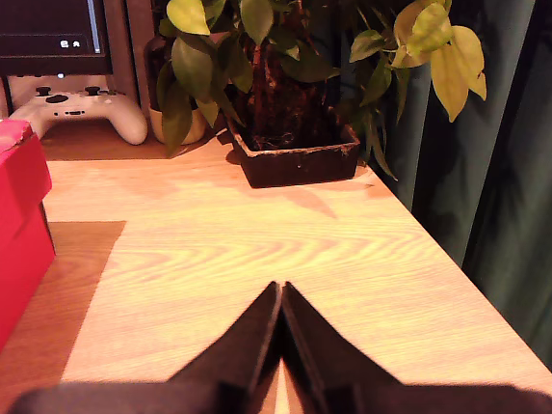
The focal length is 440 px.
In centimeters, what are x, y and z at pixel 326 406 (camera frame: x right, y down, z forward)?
(0.8, 3.2, 7.1)

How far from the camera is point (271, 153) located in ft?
1.434

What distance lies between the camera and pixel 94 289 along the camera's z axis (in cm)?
32.7

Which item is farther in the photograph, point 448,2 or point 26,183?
point 448,2

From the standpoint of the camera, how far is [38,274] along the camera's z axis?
0.325m

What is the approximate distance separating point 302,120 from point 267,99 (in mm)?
52

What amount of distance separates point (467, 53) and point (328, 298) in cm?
21.8

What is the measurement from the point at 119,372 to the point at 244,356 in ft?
0.694

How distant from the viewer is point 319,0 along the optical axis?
39.7 centimetres

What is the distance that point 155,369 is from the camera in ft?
0.885

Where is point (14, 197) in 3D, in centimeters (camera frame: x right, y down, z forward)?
(-16.2, -0.6, 27.2)

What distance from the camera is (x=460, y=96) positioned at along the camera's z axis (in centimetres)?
37.7

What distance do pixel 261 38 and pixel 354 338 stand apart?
24.5 centimetres

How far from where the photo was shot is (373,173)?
0.494 metres

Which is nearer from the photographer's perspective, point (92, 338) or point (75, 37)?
point (92, 338)

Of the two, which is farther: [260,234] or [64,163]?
[64,163]

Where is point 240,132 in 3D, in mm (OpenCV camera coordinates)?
(-41, -85, 500)

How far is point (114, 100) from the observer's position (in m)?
0.536

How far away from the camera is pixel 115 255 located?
361 mm

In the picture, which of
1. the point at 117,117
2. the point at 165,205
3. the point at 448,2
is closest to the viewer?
the point at 448,2

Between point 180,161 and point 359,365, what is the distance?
1.477 feet

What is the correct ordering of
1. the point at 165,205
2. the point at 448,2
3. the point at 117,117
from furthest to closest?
the point at 117,117 → the point at 165,205 → the point at 448,2

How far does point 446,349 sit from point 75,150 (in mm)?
453
